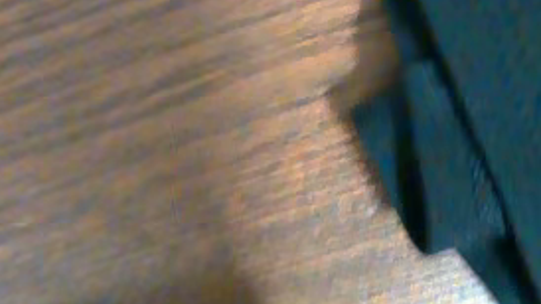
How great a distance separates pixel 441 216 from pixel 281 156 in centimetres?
2.9

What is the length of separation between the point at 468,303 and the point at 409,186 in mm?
25

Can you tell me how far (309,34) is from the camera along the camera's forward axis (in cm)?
10.9

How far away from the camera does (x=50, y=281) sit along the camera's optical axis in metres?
0.114

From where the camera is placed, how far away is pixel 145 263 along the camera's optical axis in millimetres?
112

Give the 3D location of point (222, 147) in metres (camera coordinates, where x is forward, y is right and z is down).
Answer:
(0.110, -0.008, -0.001)

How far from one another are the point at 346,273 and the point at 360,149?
0.022 metres

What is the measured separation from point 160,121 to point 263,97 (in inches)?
0.71

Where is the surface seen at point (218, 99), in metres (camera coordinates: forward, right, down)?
(0.110, -0.009, -0.009)

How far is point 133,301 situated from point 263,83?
4.5cm

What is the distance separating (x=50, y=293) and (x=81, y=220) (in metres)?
0.015

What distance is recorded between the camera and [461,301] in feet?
0.360

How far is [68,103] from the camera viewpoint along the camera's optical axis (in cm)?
11.1

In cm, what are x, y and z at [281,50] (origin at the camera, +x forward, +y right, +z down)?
(10.9, 0.2, -1.7)

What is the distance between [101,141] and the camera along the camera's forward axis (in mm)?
112

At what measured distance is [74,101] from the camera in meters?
0.111

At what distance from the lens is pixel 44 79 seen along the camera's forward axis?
111mm

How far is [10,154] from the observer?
11.3 centimetres
